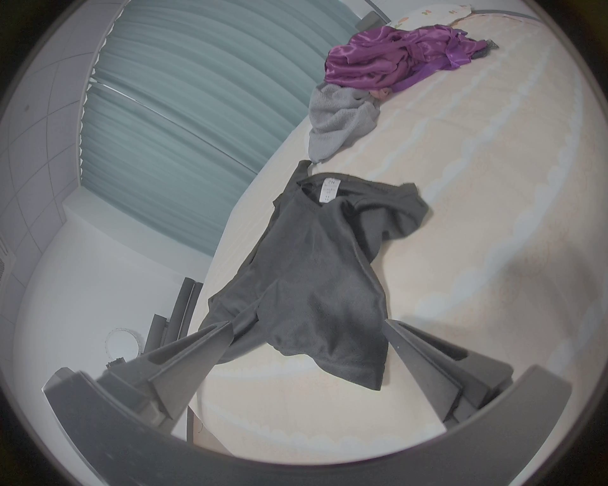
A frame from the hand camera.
What's the range from the camera to the spot at pixel (228, 163)?
Answer:
1433 mm
What's the range from the camera to the spot at pixel (270, 381)?
Answer:
156 mm
What's the range from the camera to the spot at pixel (201, 274)?
Answer:
2212 mm
What's the range from the camera to the spot at pixel (188, 305)?
Answer:
1847 mm
What's the range from the camera to the spot at pixel (175, 121)?
Answer:
1044 mm
